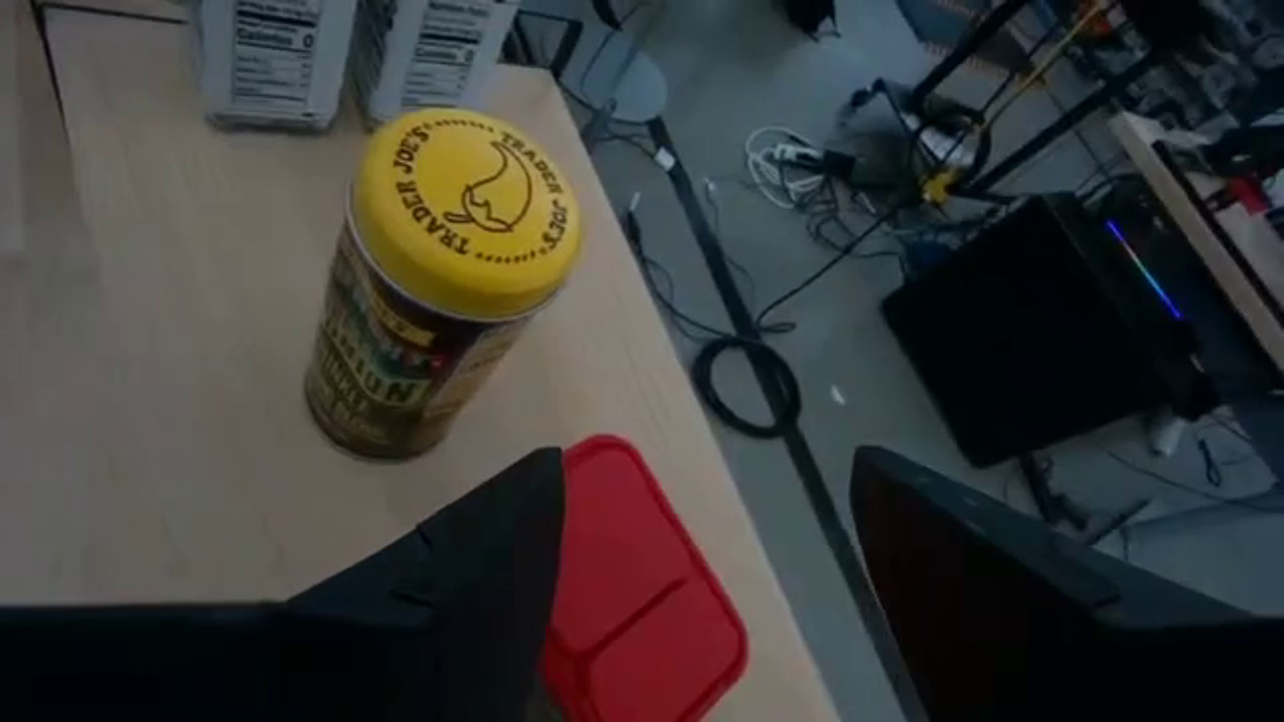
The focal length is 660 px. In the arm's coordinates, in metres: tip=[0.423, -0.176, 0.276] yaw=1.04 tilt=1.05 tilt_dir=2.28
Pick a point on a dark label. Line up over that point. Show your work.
Dark label: pixel (390, 349)
Spot straight below the gripper: (589, 554)
Gap right in the picture: about -0.052 m
Gap up in the picture: about 0.040 m
Picture right, in the arm's axes = (cos(yaw), sin(yaw)) = (cos(1.04), sin(1.04)) = (0.506, 0.862)
Picture up, in the arm's axes = (-sin(yaw), cos(yaw)) = (-0.862, 0.506)
Move = gap right * picture right + gap up * picture up = -0.052 * (0.506, 0.862) + 0.040 * (-0.862, 0.506) = (-0.061, -0.025) m
Goal = tip + move = (0.423, -0.176) + (-0.061, -0.025) = (0.362, -0.201) m
Length of the move = sqrt((-0.061)^2 + (-0.025)^2) = 0.066 m
Lined up before the move (within 0.02 m)? 0.066 >= 0.02, so no
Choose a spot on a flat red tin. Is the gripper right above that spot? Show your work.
Flat red tin: pixel (640, 600)
Spot straight below the gripper: (589, 554)
Gap right in the picture: about 0.013 m
Gap up in the picture: about -0.008 m
Picture right, in the arm's axes = (cos(yaw), sin(yaw)) = (cos(1.04), sin(1.04)) = (0.506, 0.862)
Picture up, in the arm's axes = (-sin(yaw), cos(yaw)) = (-0.862, 0.506)
Move = gap right * picture right + gap up * picture up = 0.013 * (0.506, 0.862) + (-0.008) * (-0.862, 0.506) = (0.013, 0.007) m
Goal = tip + move = (0.423, -0.176) + (0.013, 0.007) = (0.436, -0.169) m
Length of the move = sqrt(0.013^2 + 0.007^2) = 0.015 m
Lined up (within 0.02 m)? 0.015 < 0.02, so yes
